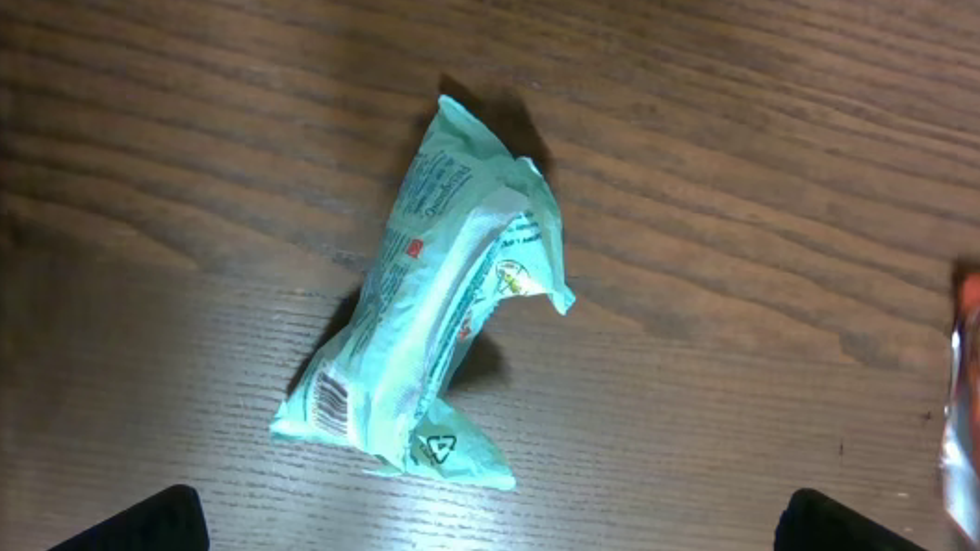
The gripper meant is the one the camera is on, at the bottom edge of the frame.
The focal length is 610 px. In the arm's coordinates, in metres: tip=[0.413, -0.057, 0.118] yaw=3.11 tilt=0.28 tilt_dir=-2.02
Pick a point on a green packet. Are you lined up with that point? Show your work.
Green packet: at (472, 236)
Spot straight below the gripper: (452, 372)
Error right in the picture ≈ 0.005 m
Error up in the picture ≈ 0.039 m
Picture right, in the arm's axes = (cos(yaw), sin(yaw)) = (cos(3.11), sin(3.11)) = (-1.000, 0.032)
Picture up, in the arm's axes = (-sin(yaw), cos(yaw)) = (-0.032, -1.000)
Move = error right × picture right + error up × picture up = 0.005 × (-1.000, 0.032) + 0.039 × (-0.032, -1.000) = (-0.006, -0.039) m
Goal = tip + move = (0.413, -0.057) + (-0.006, -0.039) = (0.407, -0.096) m
Distance to move = √((-0.006)² + (-0.039)²) = 0.039 m
Lined up (within 0.02 m)? 0.039 ≥ 0.02, so no
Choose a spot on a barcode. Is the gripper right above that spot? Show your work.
Barcode: at (327, 386)
Spot straight below the gripper: (452, 372)
Error right in the picture ≈ -0.038 m
Error up in the picture ≈ -0.007 m
Picture right, in the arm's axes = (cos(yaw), sin(yaw)) = (cos(3.11), sin(3.11)) = (-1.000, 0.032)
Picture up, in the arm's axes = (-sin(yaw), cos(yaw)) = (-0.032, -1.000)
Move = error right × picture right + error up × picture up = -0.038 × (-1.000, 0.032) + (-0.007) × (-0.032, -1.000) = (0.038, 0.006) m
Goal = tip + move = (0.413, -0.057) + (0.038, 0.006) = (0.451, -0.051) m
Distance to move = √(0.038² + 0.006²) = 0.038 m
Lined up (within 0.02 m)? 0.038 ≥ 0.02, so no
